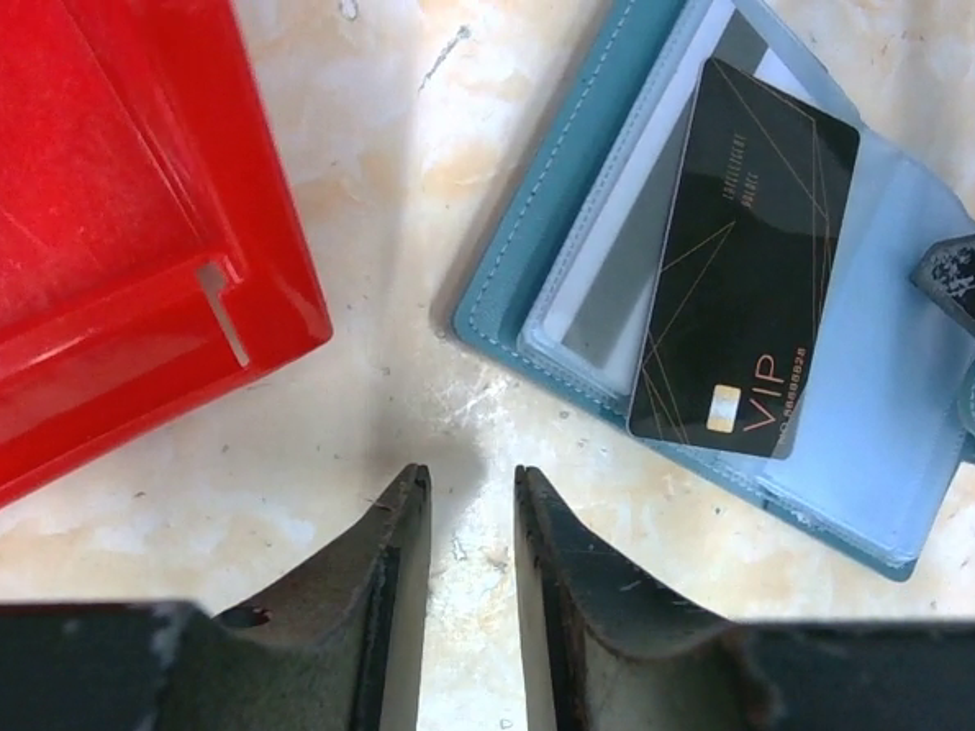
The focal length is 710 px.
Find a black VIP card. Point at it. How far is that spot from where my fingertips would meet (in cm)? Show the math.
Where the fingertips would meet: at (470, 485), depth ≈ 14.9 cm
Black VIP card: at (743, 263), depth ≈ 16.7 cm
Forward = object depth - fingertip depth = 16.7 - 14.9 = 1.8 cm
Right of the fingertips ≈ 6.4 cm
Down from the fingertips ≈ -5.0 cm
Total distance = √(forward² + right² + down²) = √(1.8² + 6.4² + (-5.0)²) = 8.3 cm
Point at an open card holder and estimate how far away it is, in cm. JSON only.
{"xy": [895, 474], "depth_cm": 19.5}
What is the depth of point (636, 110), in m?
0.16
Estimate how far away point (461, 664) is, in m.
0.17
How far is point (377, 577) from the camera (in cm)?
8.8
